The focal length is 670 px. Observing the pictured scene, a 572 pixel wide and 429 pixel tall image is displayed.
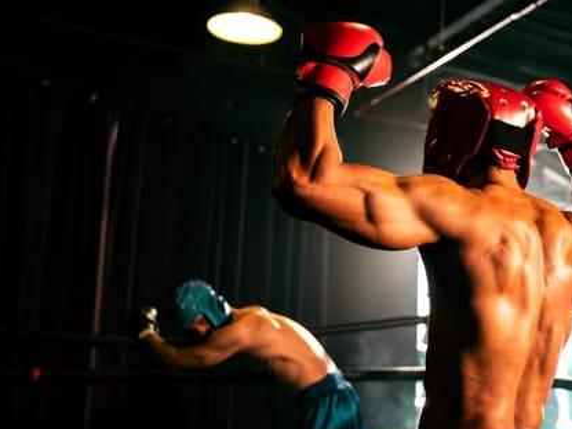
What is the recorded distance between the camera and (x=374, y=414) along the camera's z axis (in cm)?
613

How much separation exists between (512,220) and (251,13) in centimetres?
249

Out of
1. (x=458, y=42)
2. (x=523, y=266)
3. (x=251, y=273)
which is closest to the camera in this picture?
(x=523, y=266)

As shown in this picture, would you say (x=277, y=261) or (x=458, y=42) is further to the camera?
(x=277, y=261)

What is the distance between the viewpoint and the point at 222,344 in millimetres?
2833

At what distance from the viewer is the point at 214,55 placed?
5306 millimetres

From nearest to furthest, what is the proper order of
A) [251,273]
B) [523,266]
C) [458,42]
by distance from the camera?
[523,266] → [458,42] → [251,273]

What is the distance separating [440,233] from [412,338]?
5462 mm

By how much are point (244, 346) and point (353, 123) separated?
13.0 feet

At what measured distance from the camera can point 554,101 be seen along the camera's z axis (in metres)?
1.79

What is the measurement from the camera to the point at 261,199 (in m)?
6.05

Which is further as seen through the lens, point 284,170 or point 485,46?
point 485,46

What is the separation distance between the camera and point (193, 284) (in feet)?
9.63

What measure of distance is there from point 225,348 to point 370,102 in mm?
3440

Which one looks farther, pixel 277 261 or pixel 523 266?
pixel 277 261

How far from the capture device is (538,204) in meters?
1.51

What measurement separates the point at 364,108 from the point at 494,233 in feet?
15.8

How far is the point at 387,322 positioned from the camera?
3414 millimetres

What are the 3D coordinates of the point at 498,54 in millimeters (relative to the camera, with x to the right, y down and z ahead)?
(1911, -1443, 6180)

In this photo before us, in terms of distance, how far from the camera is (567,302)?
1.49 m

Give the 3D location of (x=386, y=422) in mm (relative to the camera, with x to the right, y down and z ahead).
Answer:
(923, 1915, 6213)

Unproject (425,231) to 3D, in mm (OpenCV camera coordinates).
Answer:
(257, 31, 1259)

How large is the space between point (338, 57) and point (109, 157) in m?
4.01
